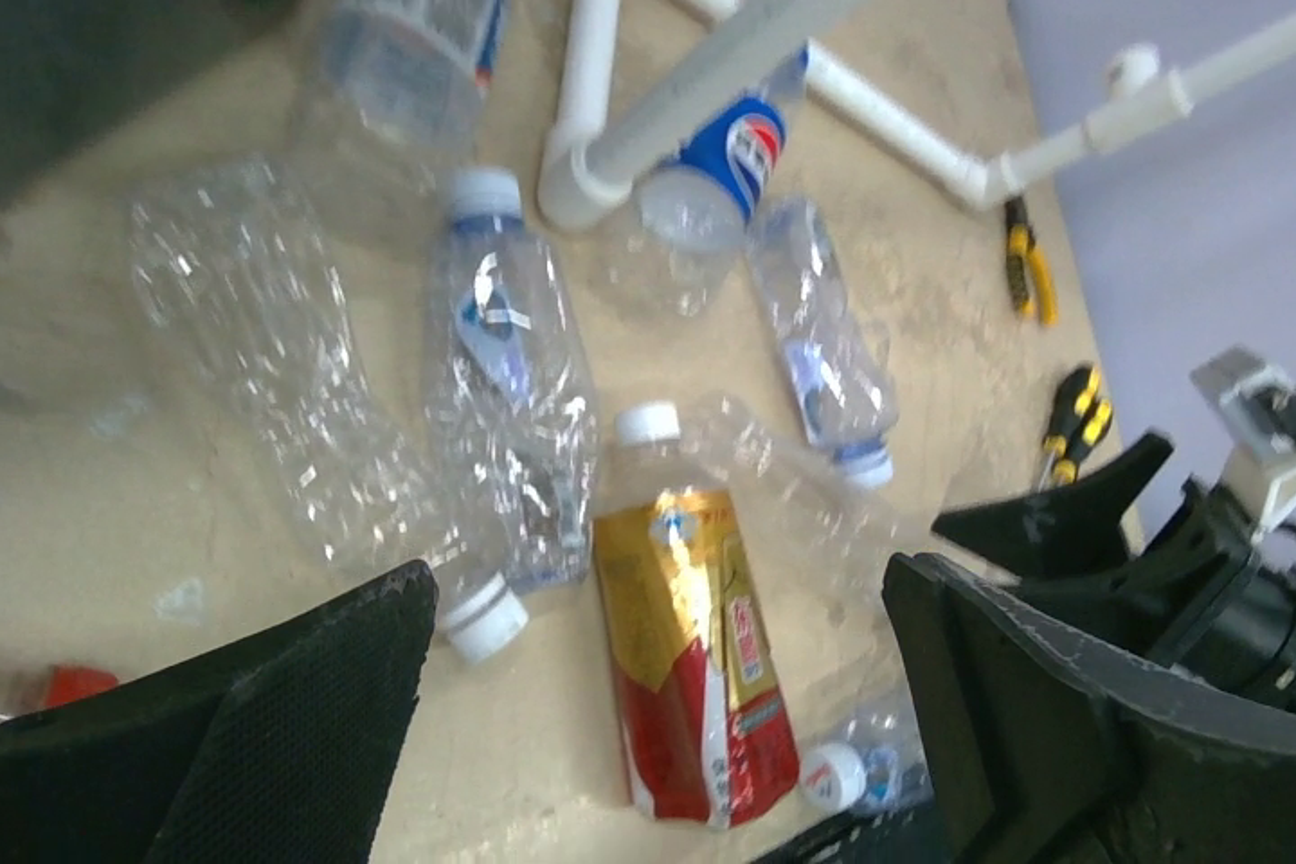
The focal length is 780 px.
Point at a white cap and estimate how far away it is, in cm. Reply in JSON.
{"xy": [485, 620], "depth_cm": 29.5}
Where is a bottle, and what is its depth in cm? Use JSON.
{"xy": [841, 382], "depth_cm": 45.8}
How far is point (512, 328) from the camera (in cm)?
33.7
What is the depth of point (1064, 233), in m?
0.78
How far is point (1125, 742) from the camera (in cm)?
7.1
